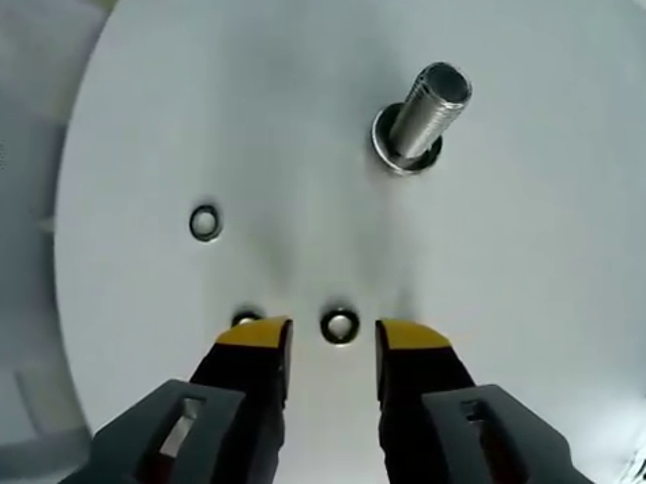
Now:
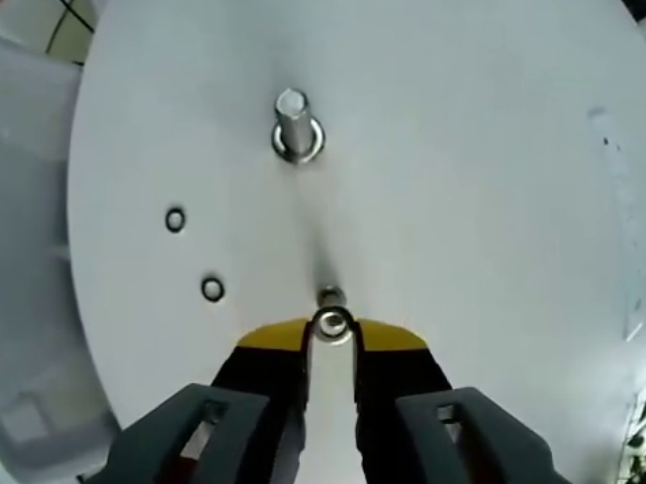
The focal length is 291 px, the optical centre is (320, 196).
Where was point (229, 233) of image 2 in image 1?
[280, 253]
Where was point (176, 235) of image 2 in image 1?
[203, 243]
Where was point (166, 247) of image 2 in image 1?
[185, 256]
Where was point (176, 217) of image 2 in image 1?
[207, 219]
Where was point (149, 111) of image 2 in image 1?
[187, 68]
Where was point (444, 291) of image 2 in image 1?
[521, 348]
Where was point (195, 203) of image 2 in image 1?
[235, 203]
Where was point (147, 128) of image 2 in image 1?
[181, 90]
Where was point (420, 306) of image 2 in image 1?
[495, 364]
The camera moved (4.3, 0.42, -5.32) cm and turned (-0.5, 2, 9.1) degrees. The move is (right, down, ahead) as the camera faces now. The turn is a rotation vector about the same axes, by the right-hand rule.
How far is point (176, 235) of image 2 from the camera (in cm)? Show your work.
Same point in image 1: (203, 243)
Lens distortion: too large to triangulate
Depth by eye ~ 19.3 cm
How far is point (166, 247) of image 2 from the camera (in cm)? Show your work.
Same point in image 1: (185, 256)
Lens distortion: too large to triangulate
Depth by eye ~ 19.1 cm
